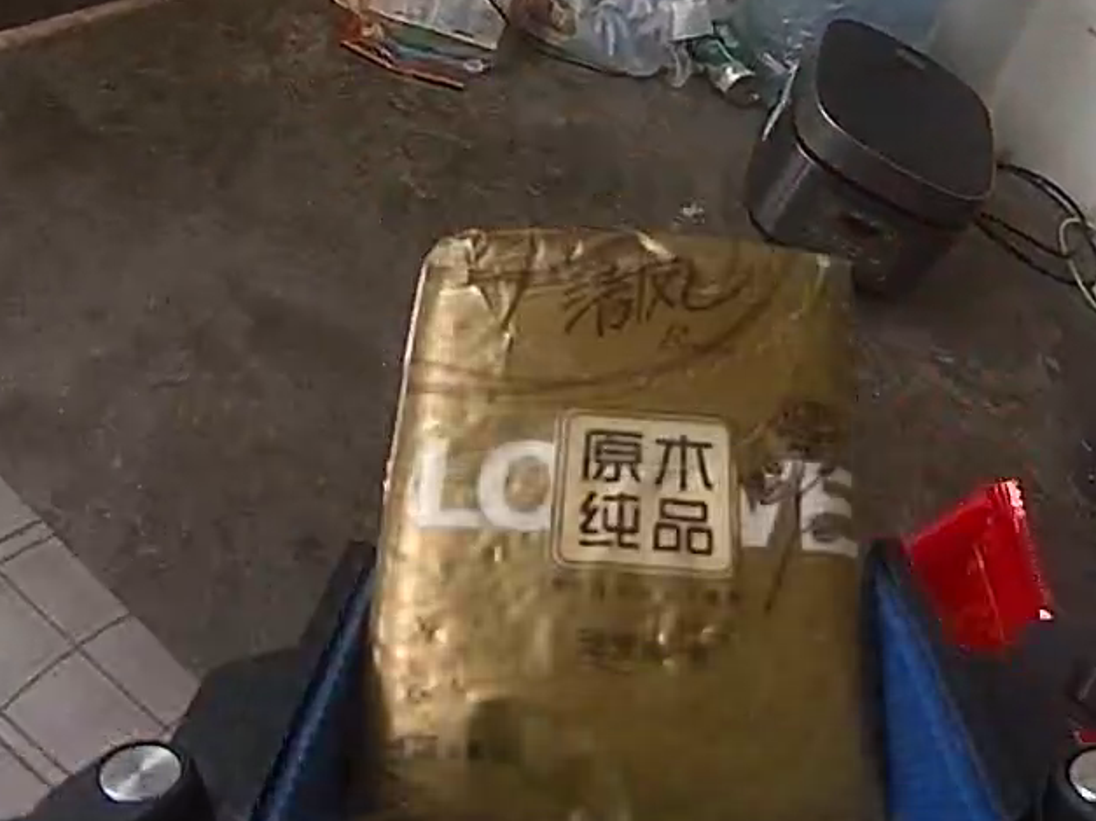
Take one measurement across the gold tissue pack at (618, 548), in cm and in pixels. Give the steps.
Real size: about 4.8 cm
Edge pixels: (380, 554), (855, 544)
Size in the image = sqrt((855 - 380)^2 + (554 - 544)^2) = 475 px
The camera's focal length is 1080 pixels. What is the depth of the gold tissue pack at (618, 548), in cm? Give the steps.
Distance from the camera = focal length * real size / size in the image = 1080 * 4.8 / 475 = 10.9 cm
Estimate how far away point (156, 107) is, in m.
0.989
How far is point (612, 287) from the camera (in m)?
0.120
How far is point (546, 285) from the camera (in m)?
0.119
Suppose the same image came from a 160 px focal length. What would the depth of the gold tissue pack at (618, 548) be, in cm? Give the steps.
Distance from the camera = focal length * real size / size in the image = 160 * 4.8 / 475 = 1.6 cm
